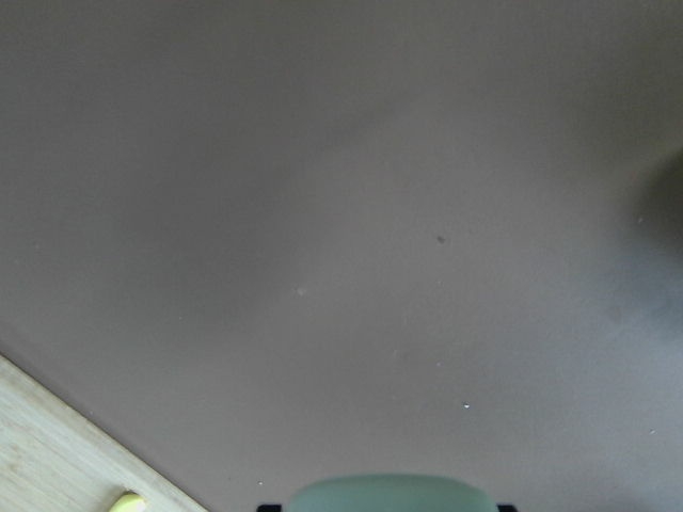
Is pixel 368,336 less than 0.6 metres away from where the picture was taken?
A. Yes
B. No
A. Yes
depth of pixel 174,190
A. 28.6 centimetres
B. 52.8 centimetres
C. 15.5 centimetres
A. 28.6 centimetres
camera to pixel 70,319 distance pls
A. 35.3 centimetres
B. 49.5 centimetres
A. 35.3 centimetres
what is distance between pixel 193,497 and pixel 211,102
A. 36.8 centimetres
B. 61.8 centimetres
A. 36.8 centimetres
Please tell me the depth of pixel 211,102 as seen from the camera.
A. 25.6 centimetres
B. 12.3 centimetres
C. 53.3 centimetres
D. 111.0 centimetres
A. 25.6 centimetres
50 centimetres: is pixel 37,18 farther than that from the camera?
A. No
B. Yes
A. No
